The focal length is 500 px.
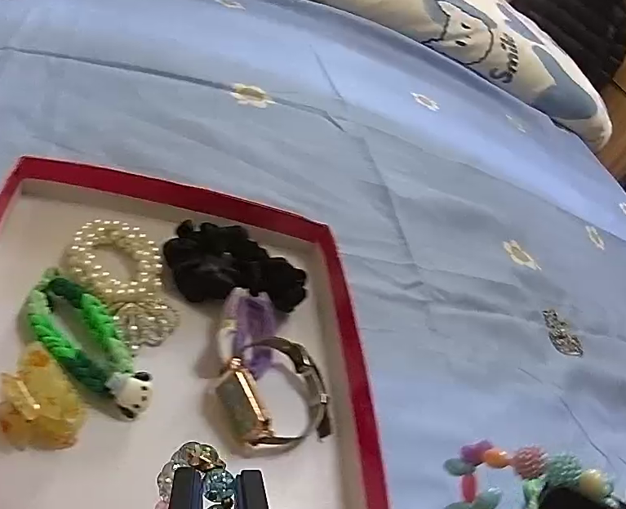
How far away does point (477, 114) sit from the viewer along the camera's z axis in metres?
0.848

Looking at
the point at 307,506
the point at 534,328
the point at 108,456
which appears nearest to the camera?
the point at 108,456

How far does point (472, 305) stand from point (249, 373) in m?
0.239

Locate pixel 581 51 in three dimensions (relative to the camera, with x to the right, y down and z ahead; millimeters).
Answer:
(1297, -1005, 2016)

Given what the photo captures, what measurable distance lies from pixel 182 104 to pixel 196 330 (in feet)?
0.831

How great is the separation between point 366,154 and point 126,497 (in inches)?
16.28

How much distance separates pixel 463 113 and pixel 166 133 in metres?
0.571

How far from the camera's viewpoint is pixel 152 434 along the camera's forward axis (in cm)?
21.4

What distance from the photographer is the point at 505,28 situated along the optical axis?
1051 mm

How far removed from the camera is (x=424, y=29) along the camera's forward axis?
925 millimetres

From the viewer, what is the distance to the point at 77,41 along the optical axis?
458 millimetres

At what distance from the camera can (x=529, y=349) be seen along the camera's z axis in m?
0.423

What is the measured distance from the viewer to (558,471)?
153 millimetres

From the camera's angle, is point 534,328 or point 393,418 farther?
point 534,328

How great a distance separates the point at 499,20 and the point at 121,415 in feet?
3.950

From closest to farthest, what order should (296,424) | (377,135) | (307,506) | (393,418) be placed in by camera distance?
(307,506), (296,424), (393,418), (377,135)

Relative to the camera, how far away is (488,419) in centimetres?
33.1

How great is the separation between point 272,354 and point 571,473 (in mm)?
173

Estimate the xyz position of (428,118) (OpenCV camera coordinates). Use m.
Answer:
(0.169, -0.197, 0.695)

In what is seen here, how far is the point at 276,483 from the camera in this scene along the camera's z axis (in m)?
0.223

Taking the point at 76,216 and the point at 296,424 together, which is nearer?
the point at 296,424

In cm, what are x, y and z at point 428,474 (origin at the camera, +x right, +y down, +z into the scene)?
(7.3, 12.5, 27.2)

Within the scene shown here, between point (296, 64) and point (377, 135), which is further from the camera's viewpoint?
point (296, 64)
